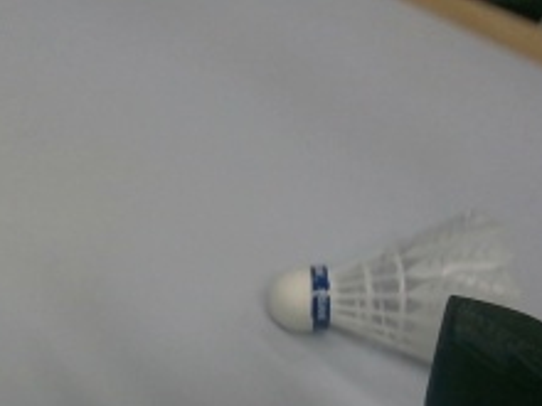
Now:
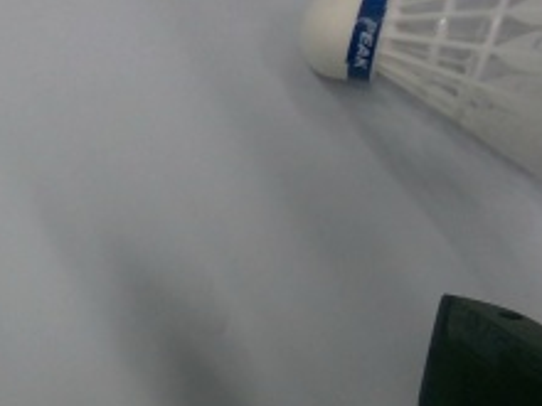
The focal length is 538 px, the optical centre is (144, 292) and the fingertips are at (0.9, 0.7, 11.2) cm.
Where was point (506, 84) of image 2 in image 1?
[423, 313]
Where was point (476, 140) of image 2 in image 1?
[414, 360]
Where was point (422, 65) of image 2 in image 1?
[364, 311]
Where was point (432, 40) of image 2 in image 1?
[365, 295]
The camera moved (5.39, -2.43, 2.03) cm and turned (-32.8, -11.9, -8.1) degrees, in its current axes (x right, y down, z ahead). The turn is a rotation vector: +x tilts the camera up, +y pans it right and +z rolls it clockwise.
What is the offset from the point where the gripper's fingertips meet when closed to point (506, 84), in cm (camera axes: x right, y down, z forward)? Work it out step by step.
Same point in image 1: (423, 313)
Lens distortion: small
Corrected for the turn = (423, 313) rotated by (32.8, 11.9, 8.1) degrees = (662, 16)
Shift in x = 662 − 506 = 156 px
Pixels from centre = 662 − 144 = 518 px
Depth = (focal length × move right − pixels from centre × move ahead) ÷ shift = (538 × 5.39 − 518 × 2.03) ÷ 156 = (2899.82 − 1051.54) ÷ 156 = 1848.28 ÷ 156 = 11.8 cm
Right of the camera = (x − centre x) × depth ÷ focal length = (506 − 144) × 11.8 ÷ 538 = 7.9 cm
Down from the camera = (y − centre y) × depth ÷ focal length = (84 − 292) × 11.8 ÷ 538 = -4.6 cm
Offset = (right, down, depth) − fingertips = (7.9, -4.6, 11.8) − (0.9, 0.7, 11.2) = (7.0, -5.3, 0.6) cm
Between the fingers? no
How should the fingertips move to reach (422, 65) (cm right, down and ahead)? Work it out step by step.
Same point in image 1: (364, 311)
Lens distortion: small
Corrected for the turn = (364, 311) rotated by (32.8, 11.9, 8.1) degrees = (579, 5)
Shift in x = 579 − 422 = 157 px
Pixels from centre = 579 − 144 = 435 px
Depth = (focal length × move right − pixels from centre × move ahead) ÷ shift = (538 × 5.39 − 435 × 2.03) ÷ 157 = (2899.82 − 883.05) ÷ 157 = 2016.77 ÷ 157 = 12.8 cm
Right of the camera = (x − centre x) × depth ÷ focal length = (422 − 144) × 12.8 ÷ 538 = 6.6 cm
Down from the camera = (y − centre y) × depth ÷ focal length = (65 − 292) × 12.8 ÷ 538 = -5.4 cm
Offset = (right, down, depth) − fingertips = (6.6, -5.4, 12.8) − (0.9, 0.7, 11.2) = (5.7, -6.1, 1.6) cm
Between the fingers? no
